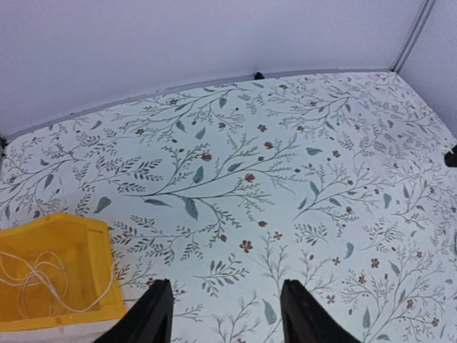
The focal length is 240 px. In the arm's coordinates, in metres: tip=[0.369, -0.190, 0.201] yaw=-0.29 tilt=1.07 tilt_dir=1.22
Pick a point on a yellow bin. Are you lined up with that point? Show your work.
Yellow bin: at (78, 239)
Going straight down, the gripper lands at: (208, 310)
Error right in the picture ~ -0.169 m
Error up in the picture ~ 0.067 m
Picture right, in the arm's axes = (cos(yaw), sin(yaw)) = (cos(-0.29), sin(-0.29)) = (0.958, -0.286)
Picture up, in the arm's axes = (-sin(yaw), cos(yaw)) = (0.286, 0.958)
Move = error right * picture right + error up * picture up = -0.169 * (0.958, -0.286) + 0.067 * (0.286, 0.958) = (-0.143, 0.113) m
Goal = tip + move = (0.369, -0.190) + (-0.143, 0.113) = (0.226, -0.077) m
Length of the move = sqrt((-0.143)**2 + 0.113**2) = 0.182 m
Lined up (within 0.02 m)? 0.182 >= 0.02, so no
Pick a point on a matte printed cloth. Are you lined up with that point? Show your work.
Matte printed cloth: at (230, 191)
Going straight down, the gripper lands at: (208, 310)
Error right in the picture ~ 0.027 m
Error up in the picture ~ 0.164 m
Picture right, in the arm's axes = (cos(yaw), sin(yaw)) = (cos(-0.29), sin(-0.29)) = (0.958, -0.286)
Picture up, in the arm's axes = (-sin(yaw), cos(yaw)) = (0.286, 0.958)
Move = error right * picture right + error up * picture up = 0.027 * (0.958, -0.286) + 0.164 * (0.286, 0.958) = (0.073, 0.149) m
Goal = tip + move = (0.369, -0.190) + (0.073, 0.149) = (0.442, -0.041) m
Length of the move = sqrt(0.073**2 + 0.149**2) = 0.166 m
Lined up (within 0.02 m)? 0.166 >= 0.02, so no
